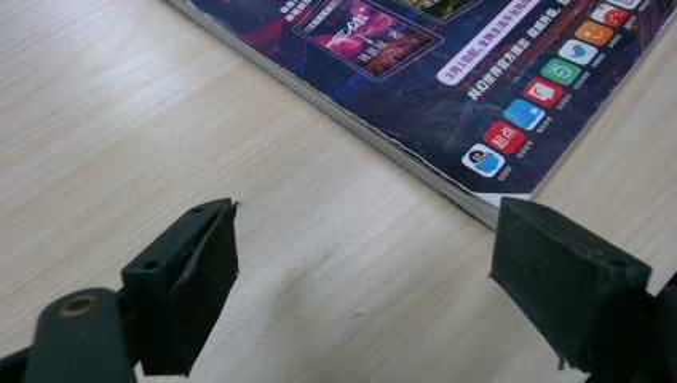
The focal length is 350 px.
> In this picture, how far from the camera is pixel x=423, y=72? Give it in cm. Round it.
15 cm
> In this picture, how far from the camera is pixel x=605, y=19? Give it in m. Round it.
0.16 m
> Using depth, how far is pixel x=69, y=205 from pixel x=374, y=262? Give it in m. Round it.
0.13 m
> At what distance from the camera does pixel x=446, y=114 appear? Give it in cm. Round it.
14 cm
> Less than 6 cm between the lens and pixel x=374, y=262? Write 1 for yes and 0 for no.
0
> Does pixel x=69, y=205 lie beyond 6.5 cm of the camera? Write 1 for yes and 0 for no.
1
